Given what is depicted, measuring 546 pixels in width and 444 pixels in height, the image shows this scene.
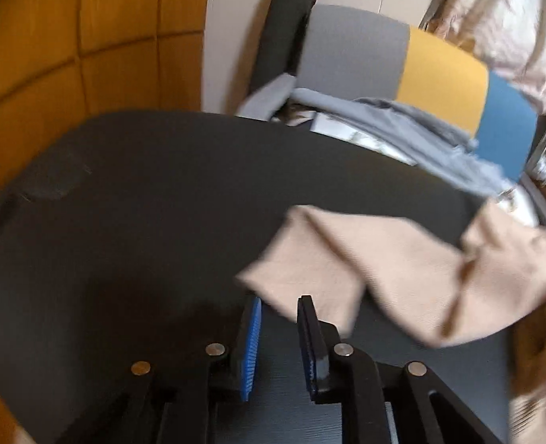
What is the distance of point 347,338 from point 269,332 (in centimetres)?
5.8

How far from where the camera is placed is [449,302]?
18.0 centimetres

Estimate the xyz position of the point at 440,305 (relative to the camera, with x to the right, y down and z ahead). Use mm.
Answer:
(154, 75, 178)

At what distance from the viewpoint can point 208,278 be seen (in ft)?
0.620

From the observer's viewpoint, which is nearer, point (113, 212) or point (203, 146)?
point (113, 212)

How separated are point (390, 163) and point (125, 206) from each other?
1.302 feet

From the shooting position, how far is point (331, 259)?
21.1cm

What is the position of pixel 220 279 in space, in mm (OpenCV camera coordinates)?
(-42, 45, 190)

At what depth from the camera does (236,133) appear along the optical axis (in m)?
0.371

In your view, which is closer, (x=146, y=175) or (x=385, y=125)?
(x=146, y=175)

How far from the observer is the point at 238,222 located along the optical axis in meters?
0.235

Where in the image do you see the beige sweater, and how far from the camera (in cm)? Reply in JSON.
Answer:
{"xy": [383, 273], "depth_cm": 20.3}

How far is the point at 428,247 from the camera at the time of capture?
0.232 meters

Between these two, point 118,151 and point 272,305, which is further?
point 118,151

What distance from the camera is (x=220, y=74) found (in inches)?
43.83

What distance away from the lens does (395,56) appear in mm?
654

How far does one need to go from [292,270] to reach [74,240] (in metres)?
0.224

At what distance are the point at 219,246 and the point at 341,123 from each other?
1.943 feet
